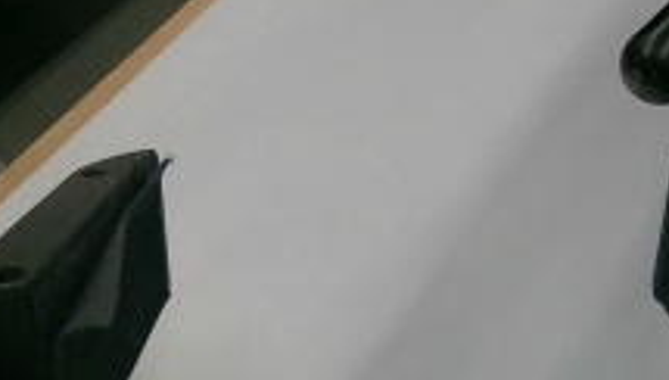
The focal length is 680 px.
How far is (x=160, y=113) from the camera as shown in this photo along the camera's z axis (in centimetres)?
38.3

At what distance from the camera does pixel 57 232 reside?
3.00 inches

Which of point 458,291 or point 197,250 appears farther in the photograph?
point 197,250

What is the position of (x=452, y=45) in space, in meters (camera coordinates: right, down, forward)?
(0.052, -0.063, 0.291)

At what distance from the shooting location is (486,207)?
0.217m

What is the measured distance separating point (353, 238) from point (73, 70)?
5.388 feet

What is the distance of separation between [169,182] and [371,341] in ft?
0.525

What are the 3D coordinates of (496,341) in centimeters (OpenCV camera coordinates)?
(4.4, 4.0, 18.3)

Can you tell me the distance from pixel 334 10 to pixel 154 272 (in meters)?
0.297

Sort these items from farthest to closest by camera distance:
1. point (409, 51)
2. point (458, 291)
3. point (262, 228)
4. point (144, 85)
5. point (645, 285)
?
point (144, 85) → point (409, 51) → point (262, 228) → point (458, 291) → point (645, 285)

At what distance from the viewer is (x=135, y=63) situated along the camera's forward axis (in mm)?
518

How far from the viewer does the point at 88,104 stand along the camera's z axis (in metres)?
0.503

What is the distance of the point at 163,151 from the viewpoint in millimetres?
350

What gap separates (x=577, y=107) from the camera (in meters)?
0.229

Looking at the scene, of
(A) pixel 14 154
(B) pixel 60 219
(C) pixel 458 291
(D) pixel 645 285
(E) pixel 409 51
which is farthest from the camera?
(A) pixel 14 154

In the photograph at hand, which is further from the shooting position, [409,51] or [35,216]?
[409,51]

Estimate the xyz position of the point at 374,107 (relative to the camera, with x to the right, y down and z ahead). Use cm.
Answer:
(1.7, -3.5, 28.7)

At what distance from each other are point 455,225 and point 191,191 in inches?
5.48

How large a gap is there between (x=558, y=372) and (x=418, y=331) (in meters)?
0.042

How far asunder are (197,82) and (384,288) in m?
0.220

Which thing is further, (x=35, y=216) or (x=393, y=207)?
(x=393, y=207)

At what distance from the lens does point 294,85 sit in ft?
1.094

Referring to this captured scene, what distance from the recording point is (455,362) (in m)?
0.184
